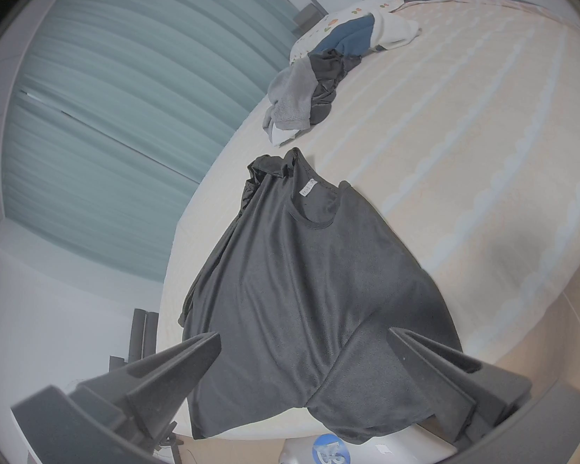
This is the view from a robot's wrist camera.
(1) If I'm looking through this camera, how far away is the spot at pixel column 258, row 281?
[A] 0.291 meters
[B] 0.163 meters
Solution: [A] 0.291 meters
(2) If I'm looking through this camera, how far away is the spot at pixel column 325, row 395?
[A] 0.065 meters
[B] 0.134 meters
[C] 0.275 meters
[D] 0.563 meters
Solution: [B] 0.134 meters
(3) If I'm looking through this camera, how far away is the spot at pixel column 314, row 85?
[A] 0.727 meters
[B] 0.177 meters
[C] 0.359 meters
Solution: [C] 0.359 meters
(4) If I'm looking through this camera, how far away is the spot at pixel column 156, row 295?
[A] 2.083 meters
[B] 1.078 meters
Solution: [A] 2.083 meters
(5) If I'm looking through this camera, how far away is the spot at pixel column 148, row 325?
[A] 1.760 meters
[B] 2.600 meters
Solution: [A] 1.760 meters
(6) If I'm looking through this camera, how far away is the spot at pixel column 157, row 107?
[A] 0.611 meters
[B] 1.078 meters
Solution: [B] 1.078 meters
